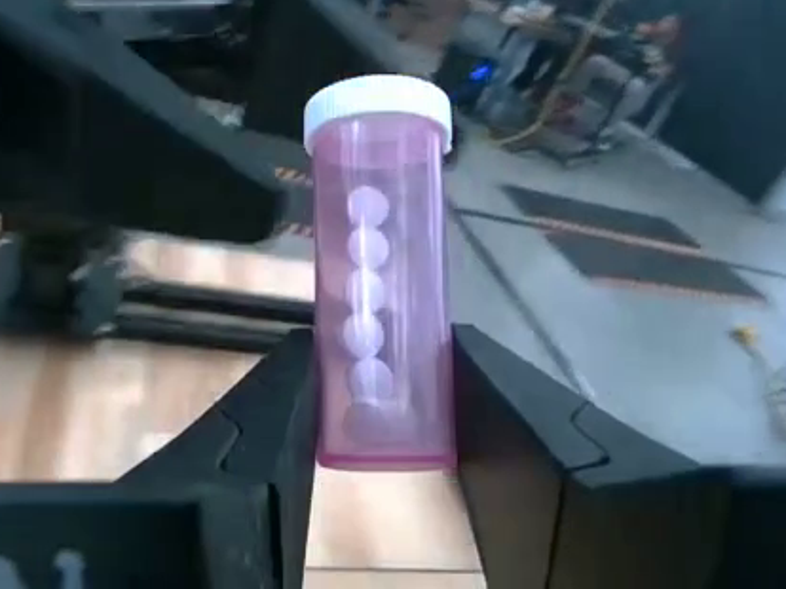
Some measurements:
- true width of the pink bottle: 2.1 cm
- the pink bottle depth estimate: 9.9 cm
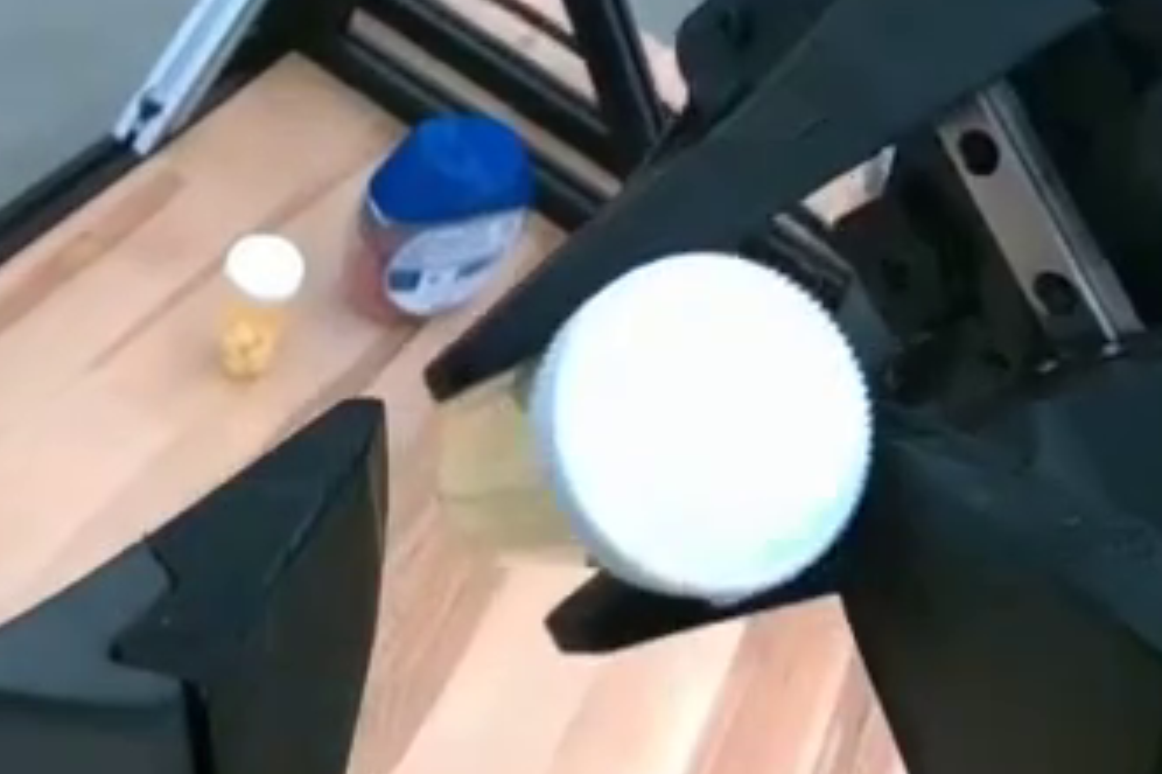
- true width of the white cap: 2.7 cm
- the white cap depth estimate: 8.8 cm
